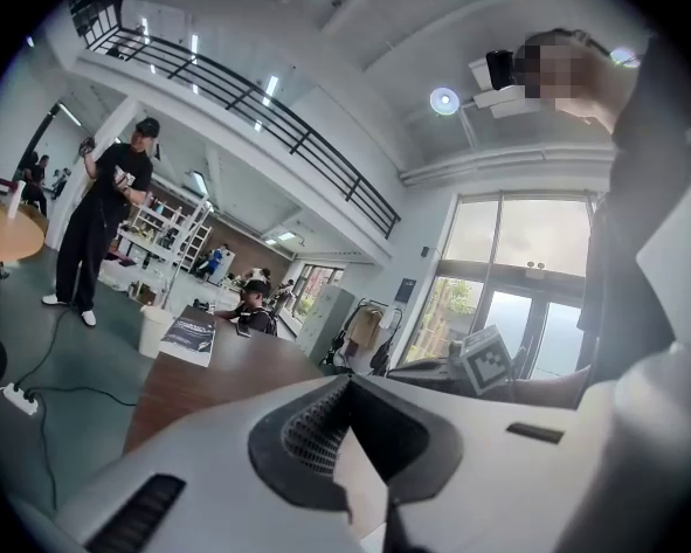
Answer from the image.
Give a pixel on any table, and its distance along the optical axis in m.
(208,379), 0.4m

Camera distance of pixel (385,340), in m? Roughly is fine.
2.8m

